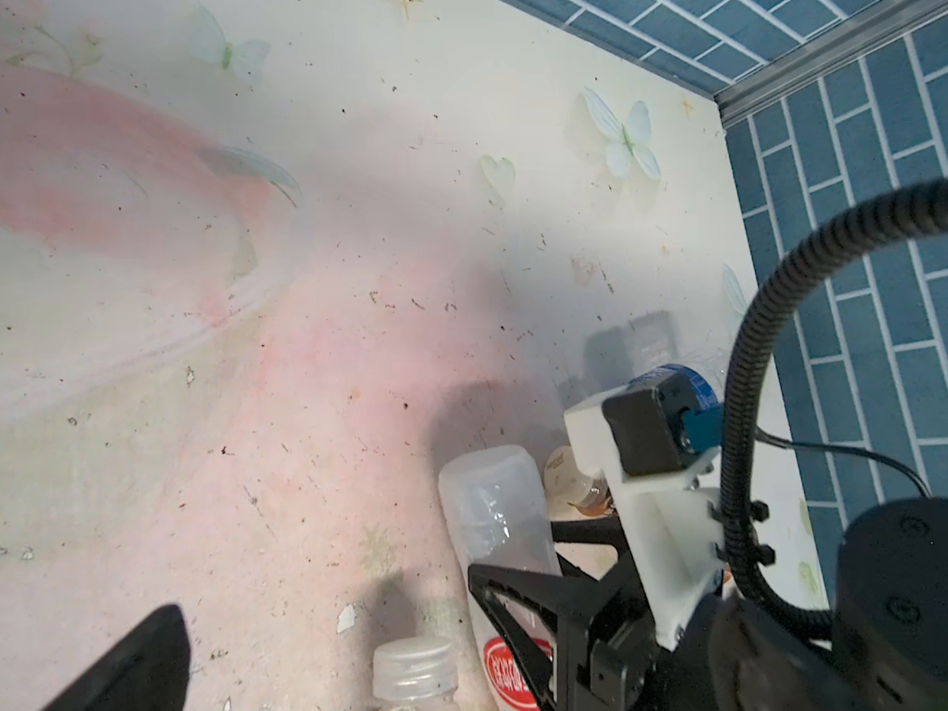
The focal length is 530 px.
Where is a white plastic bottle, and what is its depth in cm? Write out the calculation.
Position in the image: (412, 663)
Endpoints: (373, 692), (454, 692)
Size in pixels = 454 - 373 = 81 px
Physical size: about 3.8 cm
Depth = focal length * physical size / size in pixels = 530 * 3.8 / 81 = 24.9 cm
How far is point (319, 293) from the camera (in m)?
0.299
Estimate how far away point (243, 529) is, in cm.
25.2
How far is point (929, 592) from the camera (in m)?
0.122
